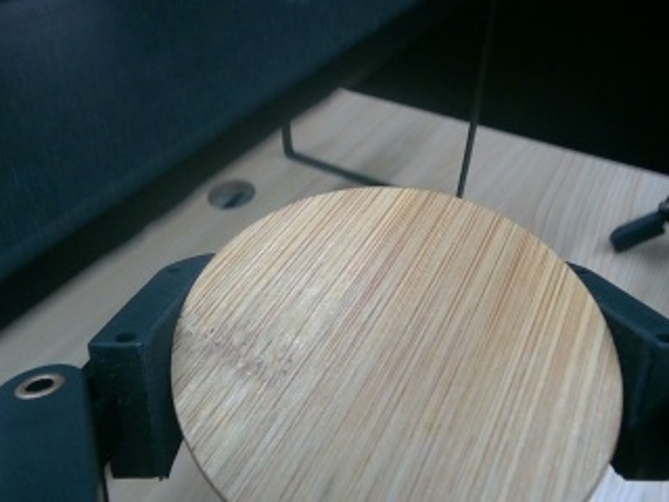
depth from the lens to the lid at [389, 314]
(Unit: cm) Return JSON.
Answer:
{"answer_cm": 7.6}
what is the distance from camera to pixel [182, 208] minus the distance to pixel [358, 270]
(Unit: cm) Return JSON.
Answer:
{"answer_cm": 38.6}
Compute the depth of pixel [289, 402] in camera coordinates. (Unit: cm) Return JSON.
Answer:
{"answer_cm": 6.7}
